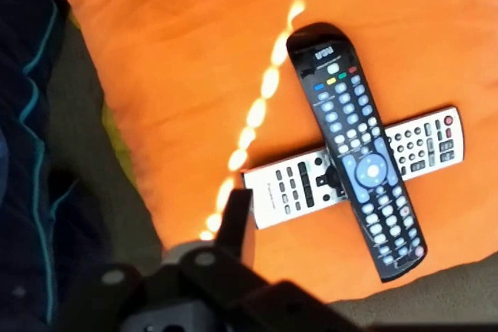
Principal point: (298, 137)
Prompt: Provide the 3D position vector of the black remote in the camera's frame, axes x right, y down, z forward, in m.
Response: [0.015, -0.067, 0.370]

